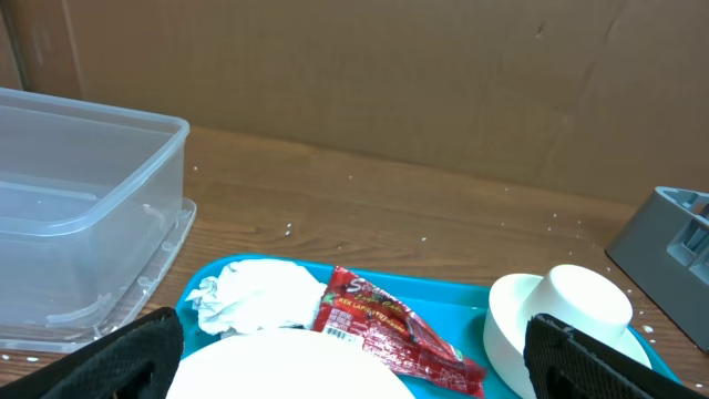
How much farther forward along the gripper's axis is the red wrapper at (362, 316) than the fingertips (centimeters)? I'd say 14.2 centimeters.
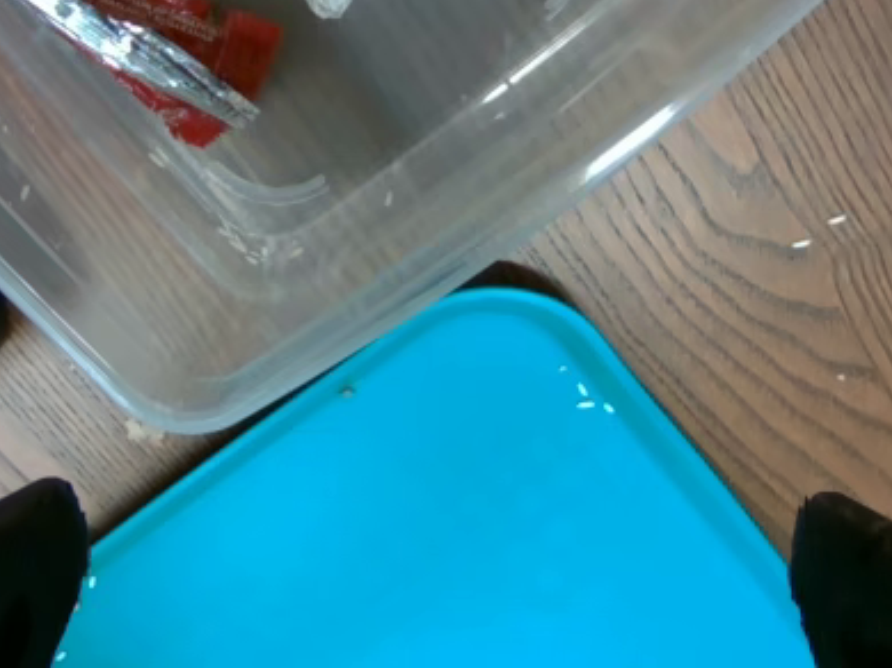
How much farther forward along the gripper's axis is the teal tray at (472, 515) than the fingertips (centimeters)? I'd say 15.2 centimeters.
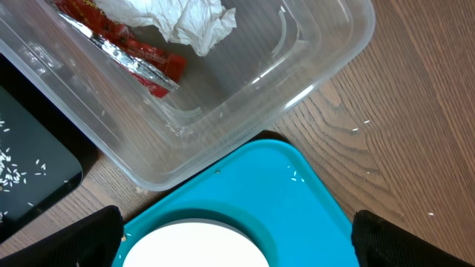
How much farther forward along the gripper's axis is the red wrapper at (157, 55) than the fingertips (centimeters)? I'd say 14.8 centimeters.
